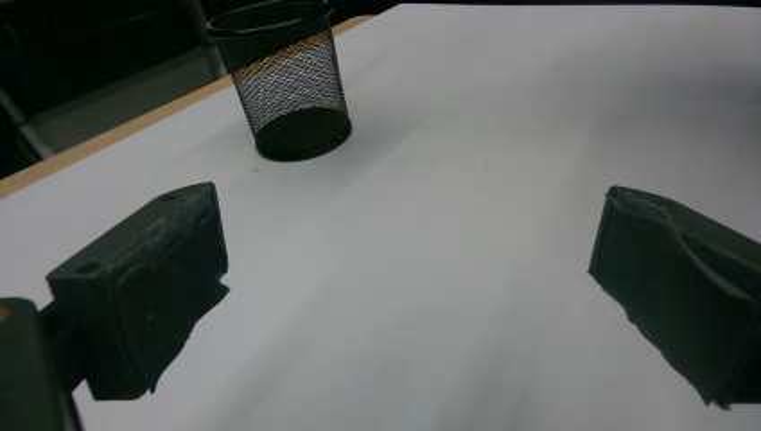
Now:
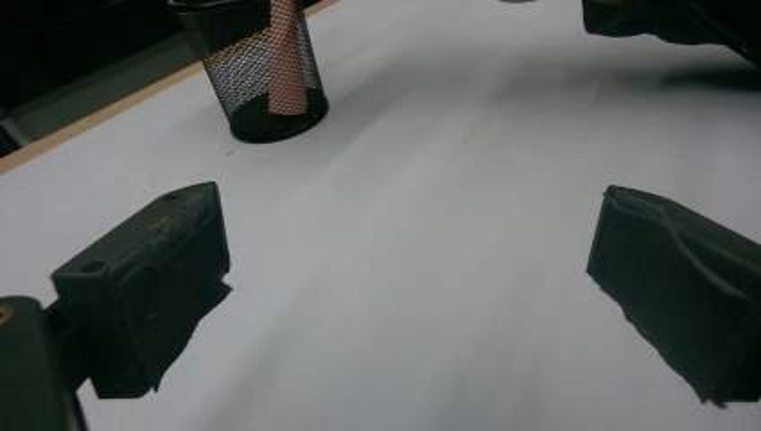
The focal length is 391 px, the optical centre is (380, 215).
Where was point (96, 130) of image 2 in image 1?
[122, 142]
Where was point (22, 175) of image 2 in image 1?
[51, 184]
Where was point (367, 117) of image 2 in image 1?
[390, 139]
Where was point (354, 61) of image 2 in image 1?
[376, 84]
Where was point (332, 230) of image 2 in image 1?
[358, 250]
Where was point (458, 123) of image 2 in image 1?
[481, 147]
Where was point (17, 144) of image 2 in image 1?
[39, 155]
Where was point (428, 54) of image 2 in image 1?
[449, 79]
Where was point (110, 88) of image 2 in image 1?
[130, 101]
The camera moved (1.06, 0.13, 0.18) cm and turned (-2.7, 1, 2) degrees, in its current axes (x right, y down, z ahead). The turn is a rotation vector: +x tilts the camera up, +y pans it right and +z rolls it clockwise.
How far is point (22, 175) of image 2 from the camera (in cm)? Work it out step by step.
Match in image 1: (51, 184)
Lens distortion: small
Corrected for the turn = (51, 184) rotated by (2.7, -1, -2) degrees = (37, 177)
Parallax in x = 37 - 22 = 15 px
Pixels from centre = 37 - 380 = -343 px
Depth = (focal length · move right - pixels from centre · move ahead) / parallax = (391 · 1.06 - (-343) · 0.18) / 15 = (414.46 - (-61.74)) / 15 = 476.2 / 15 = 31.7 cm
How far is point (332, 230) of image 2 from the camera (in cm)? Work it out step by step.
Match in image 1: (358, 250)
Lens distortion: small
Corrected for the turn = (358, 250) rotated by (2.7, -1, -2) degrees = (352, 232)
Parallax in x = 352 - 332 = 20 px
Pixels from centre = 352 - 380 = -28 px
Depth = (focal length · move right - pixels from centre · move ahead) / parallax = (391 · 1.06 - (-28) · 0.18) / 20 = (414.46 - (-5.04)) / 20 = 419.5 / 20 = 21.0 cm
